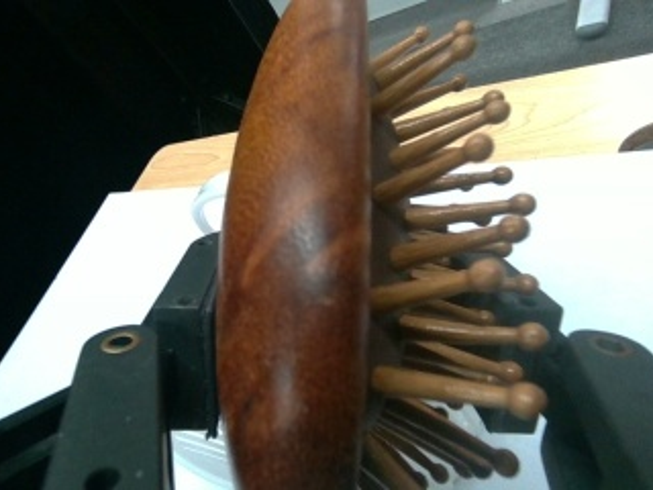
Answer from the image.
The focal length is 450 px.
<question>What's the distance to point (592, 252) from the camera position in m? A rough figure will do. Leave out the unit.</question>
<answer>0.23</answer>
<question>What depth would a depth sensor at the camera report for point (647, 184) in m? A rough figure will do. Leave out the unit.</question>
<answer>0.24</answer>
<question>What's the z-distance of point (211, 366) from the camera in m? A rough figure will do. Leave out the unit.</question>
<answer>0.08</answer>
